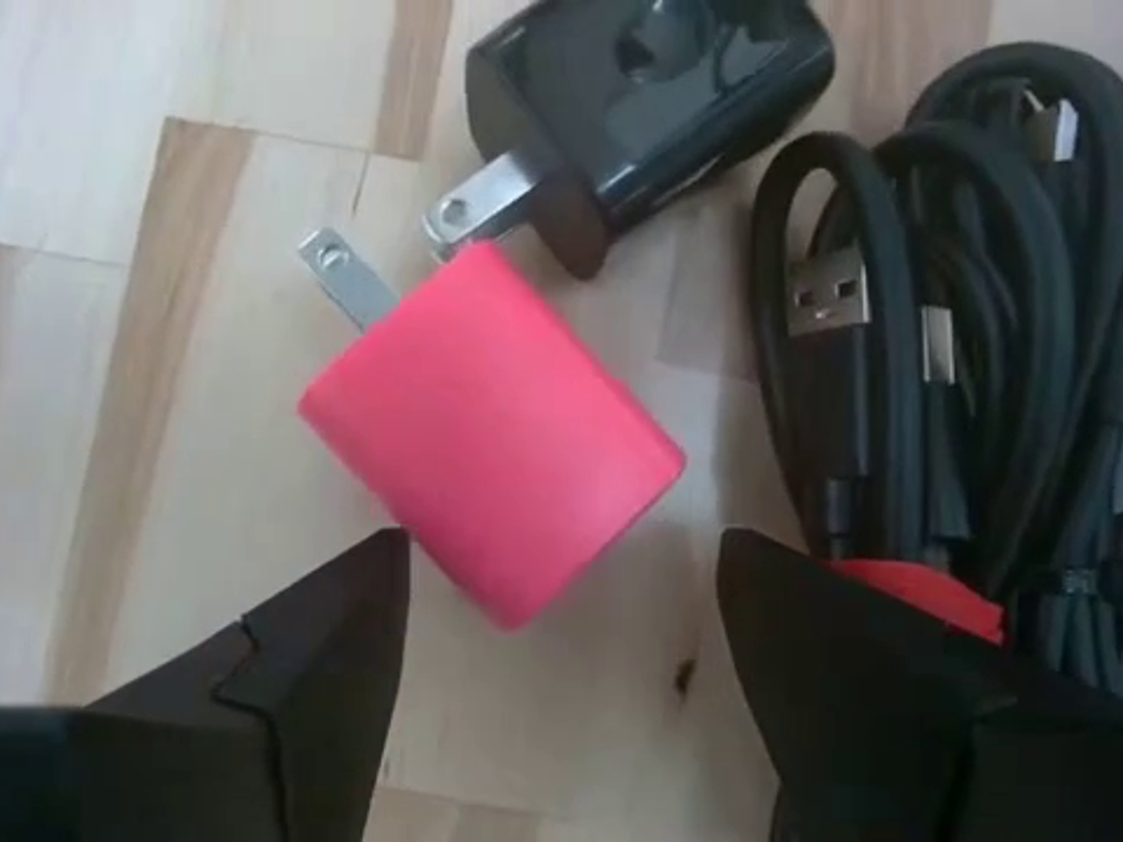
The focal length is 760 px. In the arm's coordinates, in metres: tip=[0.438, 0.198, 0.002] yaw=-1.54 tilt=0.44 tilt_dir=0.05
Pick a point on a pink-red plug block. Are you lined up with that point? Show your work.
Pink-red plug block: at (494, 433)
Spot straight below the gripper: (568, 554)
Error right in the image ≈ -0.011 m
Error up in the image ≈ 0.016 m
Image right, in the arm's axes = (cos(yaw), sin(yaw)) = (cos(-1.54), sin(-1.54)) = (0.031, -1.000)
Image up, in the arm's axes = (-sin(yaw), cos(yaw)) = (1.000, 0.031)
Move = error right × image right + error up × image up = -0.011 × (0.031, -1.000) + 0.016 × (1.000, 0.031) = (0.016, 0.011) m
Goal = tip + move = (0.438, 0.198) + (0.016, 0.011) = (0.454, 0.209) m
Length of the move = √(0.016² + 0.011²) = 0.019 m
Lined up (within 0.02 m)? 0.019 < 0.02, so yes
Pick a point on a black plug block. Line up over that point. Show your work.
Black plug block: at (646, 94)
Spot straight below the gripper: (568, 554)
Error right in the image ≈ 0.008 m
Error up in the image ≈ 0.059 m
Image right, in the arm's axes = (cos(yaw), sin(yaw)) = (cos(-1.54), sin(-1.54)) = (0.031, -1.000)
Image up, in the arm's axes = (-sin(yaw), cos(yaw)) = (1.000, 0.031)
Move = error right × image right + error up × image up = 0.008 × (0.031, -1.000) + 0.059 × (1.000, 0.031) = (0.059, -0.006) m
Goal = tip + move = (0.438, 0.198) + (0.059, -0.006) = (0.497, 0.192) m
Length of the move = √(0.059² + (-0.006)²) = 0.059 m
Lined up to begin with (within 0.02 m)? 0.059 ≥ 0.02, so no
